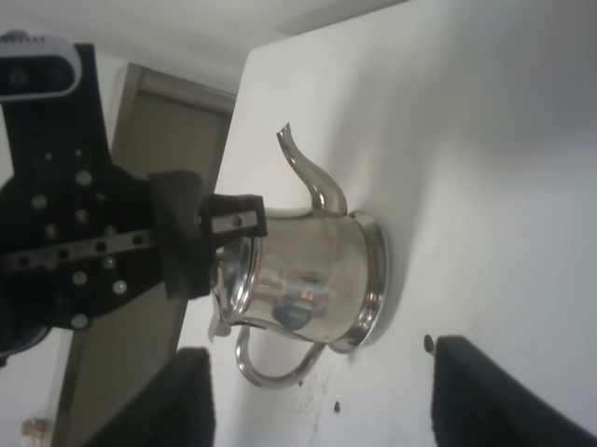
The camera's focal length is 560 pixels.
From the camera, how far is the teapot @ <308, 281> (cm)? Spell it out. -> thirty-two centimetres
